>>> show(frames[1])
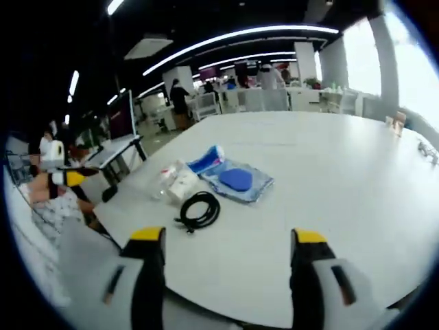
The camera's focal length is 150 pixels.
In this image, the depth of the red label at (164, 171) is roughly 44.0 centimeters.
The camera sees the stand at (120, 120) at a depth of 60.5 centimeters.
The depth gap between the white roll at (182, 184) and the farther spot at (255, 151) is 17.0 centimeters.
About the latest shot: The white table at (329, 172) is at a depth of 34.9 centimeters.
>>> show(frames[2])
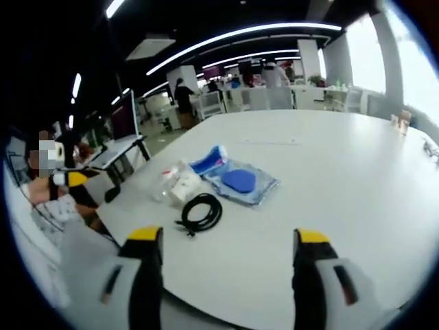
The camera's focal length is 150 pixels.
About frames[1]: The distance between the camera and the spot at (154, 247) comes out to 7.1 centimeters.
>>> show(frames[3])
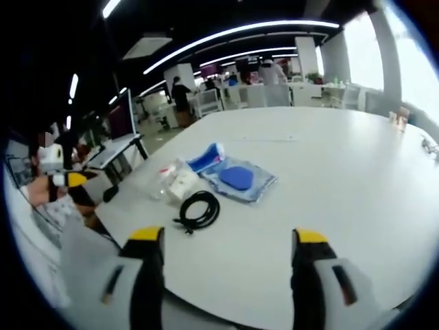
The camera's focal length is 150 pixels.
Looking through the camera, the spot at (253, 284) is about 17.0 centimeters away.
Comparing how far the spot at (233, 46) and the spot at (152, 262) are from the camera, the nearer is the spot at (152, 262).
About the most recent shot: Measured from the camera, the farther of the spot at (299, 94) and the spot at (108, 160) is the spot at (299, 94).
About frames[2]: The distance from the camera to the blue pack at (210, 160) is 46.5 centimeters.
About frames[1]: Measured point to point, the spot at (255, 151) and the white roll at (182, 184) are 30.3 centimeters apart.
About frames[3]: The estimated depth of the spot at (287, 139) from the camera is 53.0 centimeters.
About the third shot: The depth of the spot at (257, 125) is 73.1 centimeters.
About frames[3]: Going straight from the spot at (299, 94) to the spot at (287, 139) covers 268.1 centimeters.
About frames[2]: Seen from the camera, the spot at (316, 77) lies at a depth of 237.6 centimeters.
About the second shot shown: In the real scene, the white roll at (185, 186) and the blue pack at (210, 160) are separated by 13.7 centimeters, point to point.
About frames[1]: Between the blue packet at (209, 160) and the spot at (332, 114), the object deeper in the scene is the spot at (332, 114).
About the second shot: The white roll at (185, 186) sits 36.3 centimeters from the camera.
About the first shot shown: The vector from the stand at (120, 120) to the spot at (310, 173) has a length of 90.9 centimeters.
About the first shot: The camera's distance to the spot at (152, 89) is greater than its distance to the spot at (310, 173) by 449.5 centimeters.
